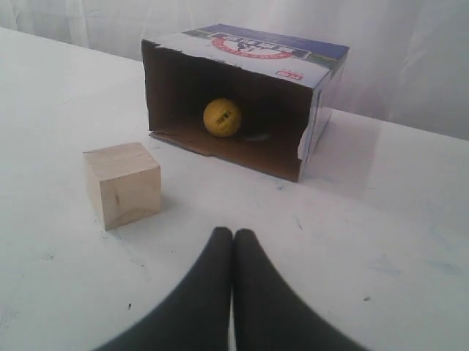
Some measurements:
lateral offset of the yellow tennis ball at column 222, row 118 from the gripper fingers? Measure in cm. Use a full sentence.
Answer:
Measured sideways from the fingers, the position of the yellow tennis ball at column 222, row 118 is 1.1cm left.
Along the approach vector, what's the offset from the TCP to the light wooden cube at column 122, row 185? Measure in cm. Use a full sentence.
Answer:
The remaining forward travel before the fingers are even with the light wooden cube at column 122, row 185 is 22.2cm.
Relative to where the hand is now, is the light wooden cube at column 122, row 185 left or right? Use a full sentence.
Answer:
To line up with the light wooden cube at column 122, row 185, the gripper must shift left.
Measured only along the gripper's pointing direction, how far away from the fingertips is the open cardboard box at column 316, row 110? Measure in cm. Use a full sentence.
Answer:
Along the gripper's pointing direction, the open cardboard box at column 316, row 110 lies ahead of the fingertips by 33.5cm.
How far do I need to slide sideways to line up with the open cardboard box at column 316, row 110? Measure in cm. Use a full sentence.
Answer:
Centering the tool tip on the open cardboard box at column 316, row 110 calls for a sideways translation of 10.6cm right.
